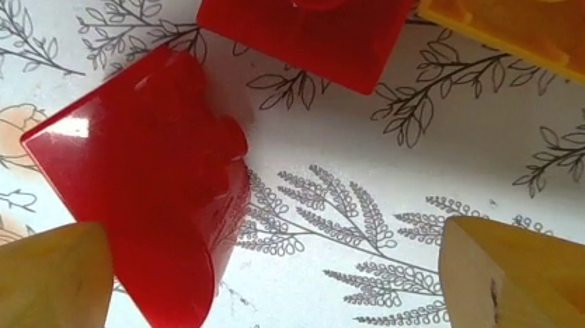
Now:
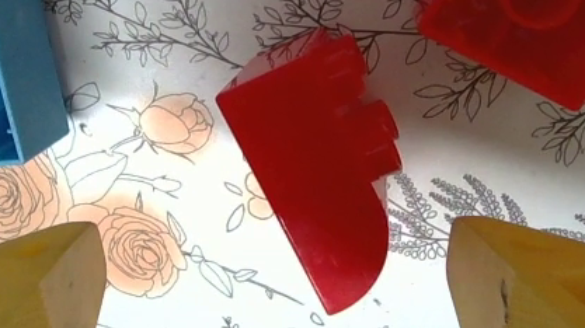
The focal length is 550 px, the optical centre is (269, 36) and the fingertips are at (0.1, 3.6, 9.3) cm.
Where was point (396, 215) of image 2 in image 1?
[249, 212]
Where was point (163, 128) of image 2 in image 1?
[9, 141]
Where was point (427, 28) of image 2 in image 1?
[206, 20]
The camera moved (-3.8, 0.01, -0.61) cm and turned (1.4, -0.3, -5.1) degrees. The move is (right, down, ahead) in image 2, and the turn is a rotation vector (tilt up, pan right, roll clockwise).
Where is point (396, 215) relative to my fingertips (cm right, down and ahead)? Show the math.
In image 1: (249, 212)
Lens distortion: small
With the camera's turn undone = (249, 212) rotated by (-1.4, 0.3, 5.1) degrees = (235, 224)
Parallax in x = 235 - 396 = -161 px
Pixels from centre = 235 - 269 = -34 px
Depth = (focal length × move right - pixels from centre × move ahead) / parallax = (550 × (-3.8) - (-34) × (-0.61)) / (-161) = (-2090 - 20.74) / (-161) = -2110.74 / (-161) = 13.1 cm
Right of the camera = (x - centre x) × depth / focal length = (396 - 269) × 13.1 / 550 = 3.0 cm
Down from the camera = (y - centre y) × depth / focal length = (215 - 36) × 13.1 / 550 = 4.3 cm
From the fingertips = (right, down, depth) - fingertips = (3.0, 4.3, 13.1) - (0.1, 3.6, 9.3) = (2.9, 0.7, 3.8) cm
Between the fingers? no
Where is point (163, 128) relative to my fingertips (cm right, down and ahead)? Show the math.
In image 1: (9, 141)
Lens distortion: small
With the camera's turn undone = (9, 141) rotated by (-1.4, 0.3, 5.1) degrees = (2, 131)
Parallax in x = 2 - 163 = -161 px
Pixels from centre = 2 - 269 = -267 px
Depth = (focal length × move right - pixels from centre × move ahead) / parallax = (550 × (-3.8) - (-267) × (-0.61)) / (-161) = (-2090 - 162.87) / (-161) = -2252.87 / (-161) = 14.0 cm
Right of the camera = (x - centre x) × depth / focal length = (163 - 269) × 14.0 / 550 = -2.7 cm
Down from the camera = (y - centre y) × depth / focal length = (128 - 36) × 14.0 / 550 = 2.3 cm
From the fingertips = (right, down, depth) - fingertips = (-2.7, 2.3, 14.0) - (0.1, 3.6, 9.3) = (-2.8, -1.3, 4.7) cm
Between the fingers? no
